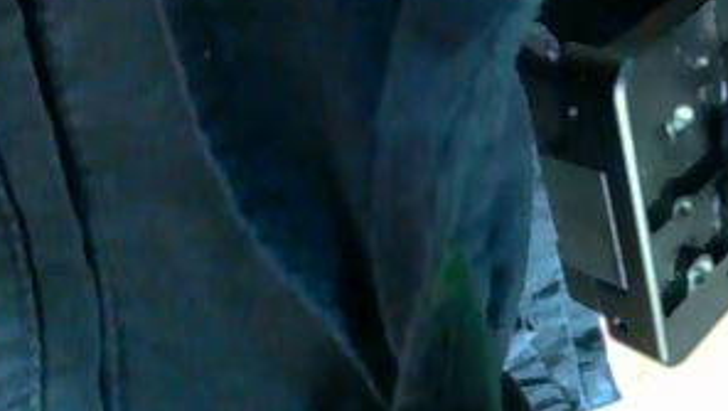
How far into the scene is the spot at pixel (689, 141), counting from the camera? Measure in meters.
0.131 m
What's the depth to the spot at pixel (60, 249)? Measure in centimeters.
18.0 cm
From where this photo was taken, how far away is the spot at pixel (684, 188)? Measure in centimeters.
13.4 cm
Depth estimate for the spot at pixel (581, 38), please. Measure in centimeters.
14.1 cm
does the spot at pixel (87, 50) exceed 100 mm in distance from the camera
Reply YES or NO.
YES
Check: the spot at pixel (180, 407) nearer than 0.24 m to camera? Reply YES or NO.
YES
